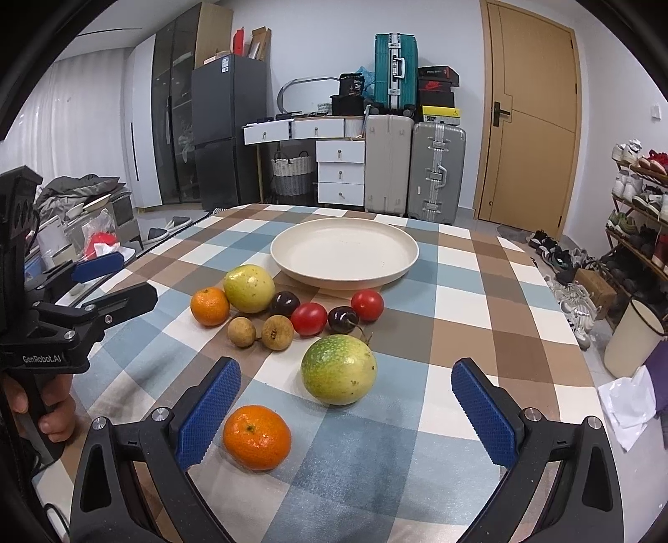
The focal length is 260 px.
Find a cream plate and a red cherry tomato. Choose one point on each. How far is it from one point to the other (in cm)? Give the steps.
Cream plate: at (339, 253), depth ≈ 42.4 cm
Red cherry tomato: at (367, 304), depth ≈ 27.6 cm
Difference across the image ≈ 8.3 cm
Depth difference = 42.4 - 27.6 = 14.8 cm
Distance = sqrt(difference across the image^2 + depth difference^2) = sqrt(8.3^2 + 14.8^2) = 17.0 cm
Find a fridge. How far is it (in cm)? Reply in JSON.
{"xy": [228, 89], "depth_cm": 164.4}
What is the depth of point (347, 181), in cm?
203.6
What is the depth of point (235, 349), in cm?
25.0
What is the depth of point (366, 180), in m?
1.98
